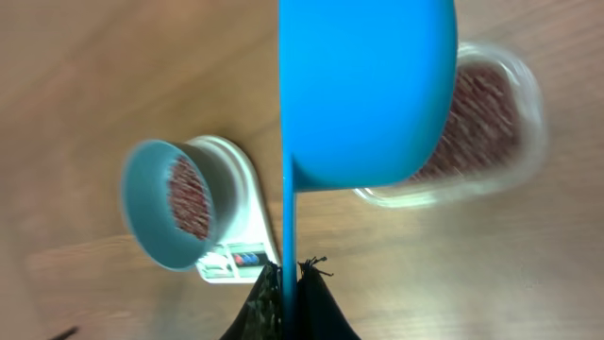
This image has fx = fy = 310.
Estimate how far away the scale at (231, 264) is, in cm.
46.6
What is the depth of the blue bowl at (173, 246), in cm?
38.6
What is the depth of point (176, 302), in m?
0.561
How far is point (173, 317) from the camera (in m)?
0.572
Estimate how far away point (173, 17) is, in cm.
46.6
